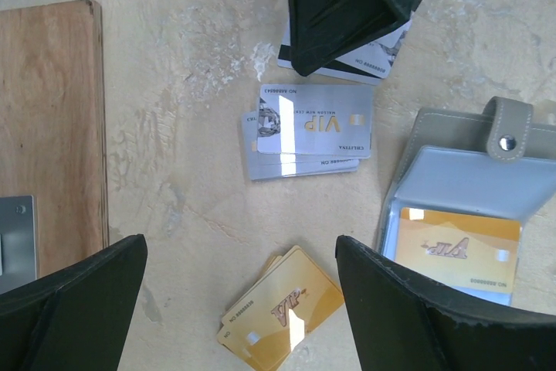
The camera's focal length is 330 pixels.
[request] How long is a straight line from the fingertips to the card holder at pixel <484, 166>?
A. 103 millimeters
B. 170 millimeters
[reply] B
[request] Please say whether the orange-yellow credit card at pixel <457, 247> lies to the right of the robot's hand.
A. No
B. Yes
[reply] B
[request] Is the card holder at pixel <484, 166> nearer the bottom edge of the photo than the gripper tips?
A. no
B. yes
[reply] A
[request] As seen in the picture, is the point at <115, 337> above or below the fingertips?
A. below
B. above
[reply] A
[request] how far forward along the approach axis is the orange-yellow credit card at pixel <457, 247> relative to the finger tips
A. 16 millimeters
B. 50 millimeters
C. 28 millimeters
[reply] B
